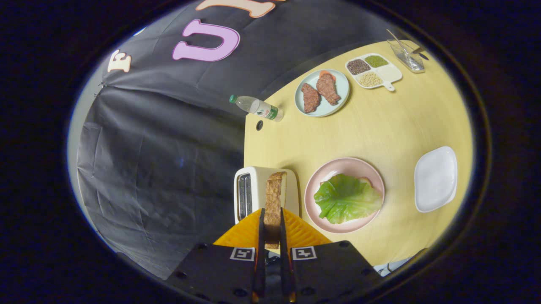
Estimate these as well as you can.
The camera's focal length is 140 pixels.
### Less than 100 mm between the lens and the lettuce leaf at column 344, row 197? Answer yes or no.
no

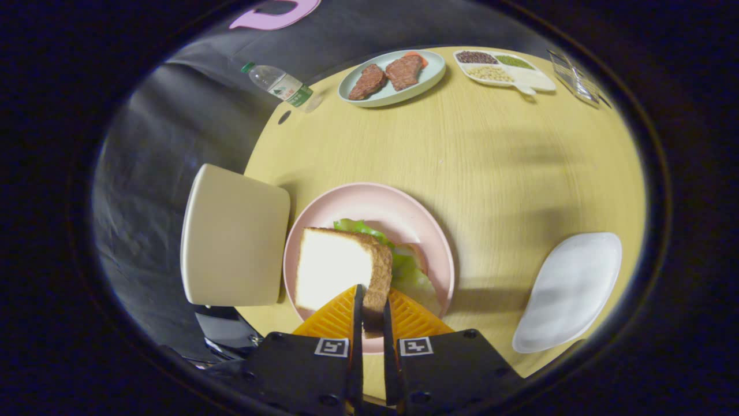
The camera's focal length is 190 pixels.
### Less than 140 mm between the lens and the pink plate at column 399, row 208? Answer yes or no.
no

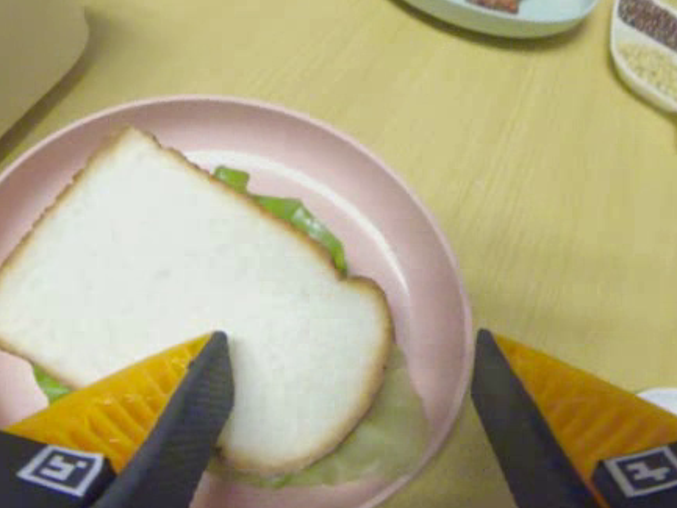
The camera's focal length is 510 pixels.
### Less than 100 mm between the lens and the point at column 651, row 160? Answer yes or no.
no

